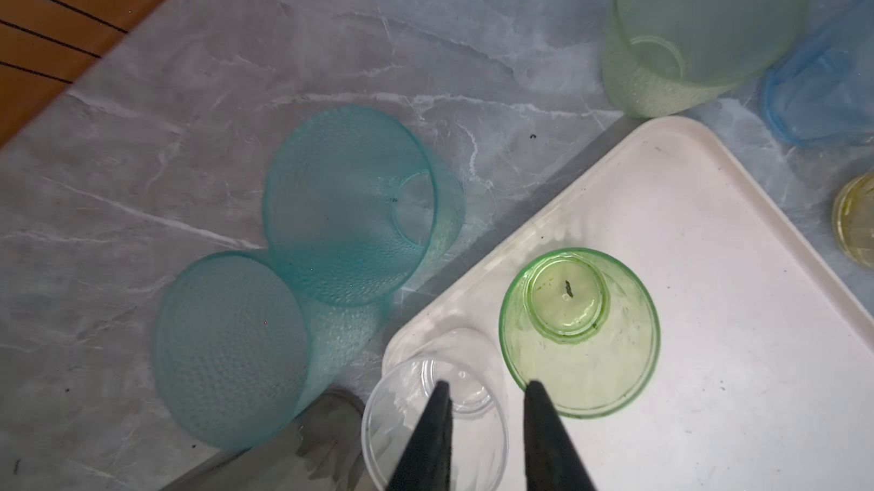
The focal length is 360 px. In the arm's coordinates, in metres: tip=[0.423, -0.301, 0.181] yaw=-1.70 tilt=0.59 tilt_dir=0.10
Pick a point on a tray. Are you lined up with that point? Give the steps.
Tray: pixel (784, 424)
Spot straight below the gripper: (511, 326)
Error right in the picture ≈ 0.162 m
Error up in the picture ≈ -0.069 m
Picture right, in the arm's axes = (cos(yaw), sin(yaw)) = (cos(-1.70), sin(-1.70)) = (-0.129, -0.992)
Picture up, in the arm's axes = (-sin(yaw), cos(yaw)) = (0.992, -0.129)
Move = error right * picture right + error up * picture up = 0.162 * (-0.129, -0.992) + (-0.069) * (0.992, -0.129) = (-0.089, -0.152) m
New position = tip + move = (0.423, -0.301) + (-0.089, -0.152) = (0.334, -0.453) m
Length of the move = sqrt((-0.089)^2 + (-0.152)^2) = 0.176 m
Lined up (within 0.02 m)? 0.176 >= 0.02, so no
